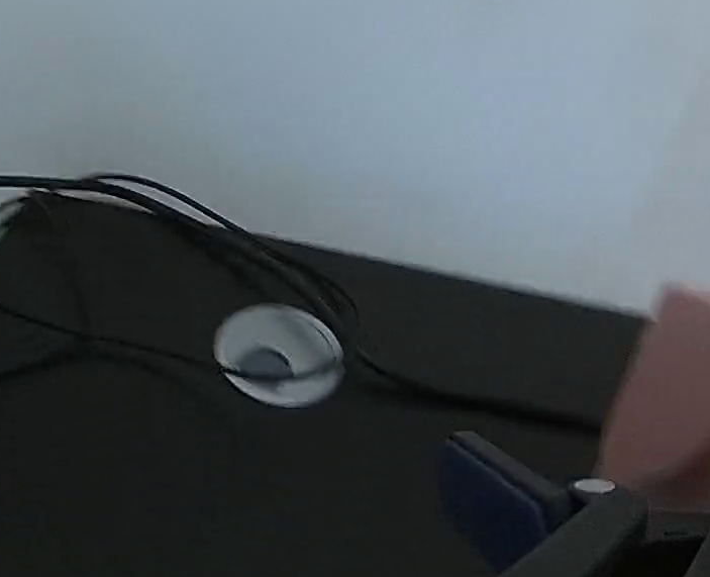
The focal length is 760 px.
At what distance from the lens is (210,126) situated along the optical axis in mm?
393

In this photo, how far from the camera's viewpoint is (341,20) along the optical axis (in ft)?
1.159

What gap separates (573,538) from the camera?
86 mm

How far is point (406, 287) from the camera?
40.4 centimetres

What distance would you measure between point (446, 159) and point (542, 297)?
0.318 ft

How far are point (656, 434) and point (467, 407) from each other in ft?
0.600

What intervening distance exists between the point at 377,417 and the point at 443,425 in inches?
1.25

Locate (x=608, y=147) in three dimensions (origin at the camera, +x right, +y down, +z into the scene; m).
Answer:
(0.139, -0.074, 0.387)

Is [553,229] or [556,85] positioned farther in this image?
[553,229]

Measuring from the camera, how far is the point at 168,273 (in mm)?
375

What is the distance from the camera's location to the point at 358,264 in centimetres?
41.1

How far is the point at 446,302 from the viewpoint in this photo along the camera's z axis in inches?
15.82

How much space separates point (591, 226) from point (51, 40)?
1.038ft

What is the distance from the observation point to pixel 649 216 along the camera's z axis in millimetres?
411

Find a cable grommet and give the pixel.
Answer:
(278, 355)

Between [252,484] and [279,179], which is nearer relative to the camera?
[252,484]

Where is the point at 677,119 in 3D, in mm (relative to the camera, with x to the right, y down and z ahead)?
(176, -87, 373)

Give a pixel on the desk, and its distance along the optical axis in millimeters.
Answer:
[162, 511], 281 millimeters

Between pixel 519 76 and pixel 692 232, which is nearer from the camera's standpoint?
pixel 519 76
